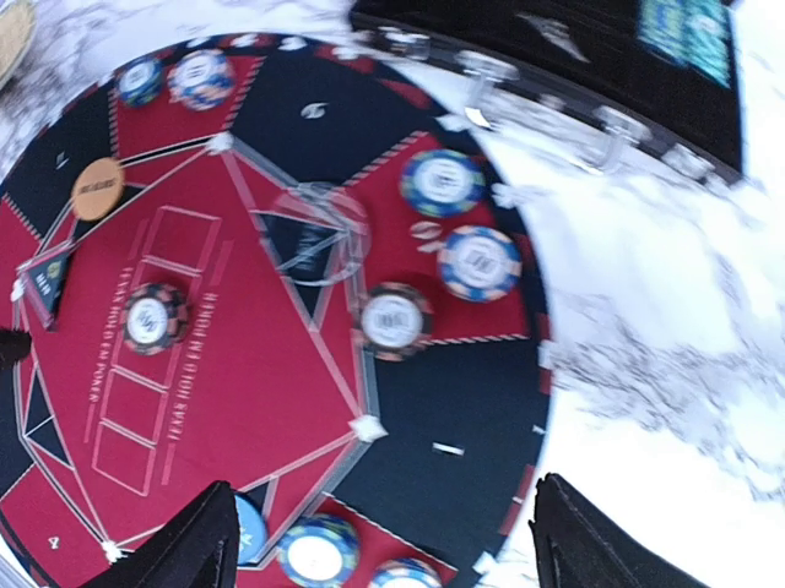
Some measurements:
how wide is the blue-and-white chip at pixel (443, 184), more than 2.5 centimetres? Format: JSON
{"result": true}

What depth does the camera see the orange disc at pixel (96, 192) at, in centimetres? Format: JSON
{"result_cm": 25.3}

What's the distance to the blue disc at pixel (252, 523) from the camera position, in centimetres? Format: JSON
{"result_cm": 21.1}

